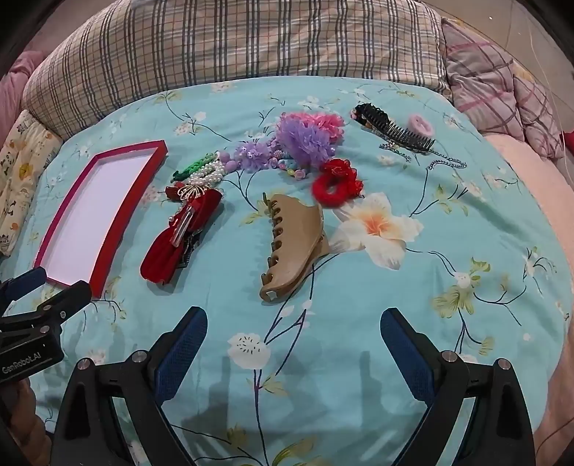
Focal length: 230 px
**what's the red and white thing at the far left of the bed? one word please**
box

**How far back from the lens is the red scrunchie at pixel [335, 183]?**
10 inches.

**Tell me how far into the scene the red velvet bow at pixel [178, 247] sits, measured from the camera.**
8 inches.

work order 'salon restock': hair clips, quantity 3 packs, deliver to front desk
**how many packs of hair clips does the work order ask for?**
3 packs

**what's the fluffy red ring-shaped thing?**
a red scrunchie

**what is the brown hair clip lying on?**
it's lying on the light blue floral bedsheet.

